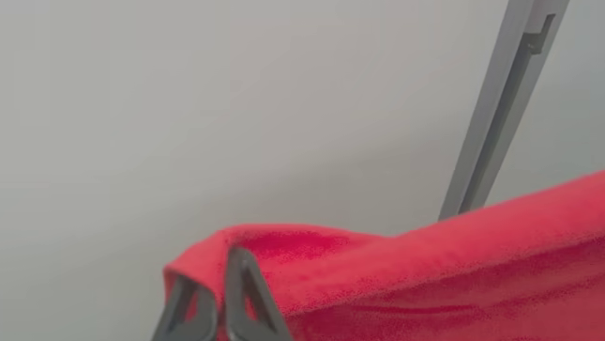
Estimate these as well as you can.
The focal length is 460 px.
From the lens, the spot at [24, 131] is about 0.318 metres away.
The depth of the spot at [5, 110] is 0.306 metres.
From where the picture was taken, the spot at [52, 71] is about 0.308 metres away.
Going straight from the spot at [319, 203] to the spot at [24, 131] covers 0.276 metres.
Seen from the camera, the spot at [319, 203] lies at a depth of 0.471 metres.
